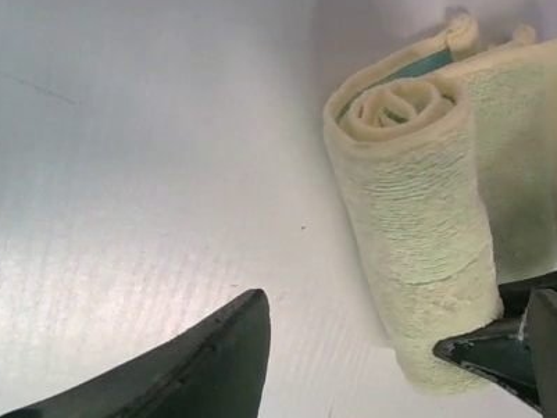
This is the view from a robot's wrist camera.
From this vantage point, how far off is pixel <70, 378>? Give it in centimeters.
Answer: 20 centimeters.
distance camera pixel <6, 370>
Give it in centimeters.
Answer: 19 centimeters.
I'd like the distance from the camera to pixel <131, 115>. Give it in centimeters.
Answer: 18 centimeters.
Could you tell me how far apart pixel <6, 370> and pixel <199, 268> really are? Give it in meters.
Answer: 0.06 meters.
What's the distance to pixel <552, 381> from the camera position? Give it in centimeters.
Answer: 11 centimeters.
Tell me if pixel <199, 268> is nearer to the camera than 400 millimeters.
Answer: Yes.
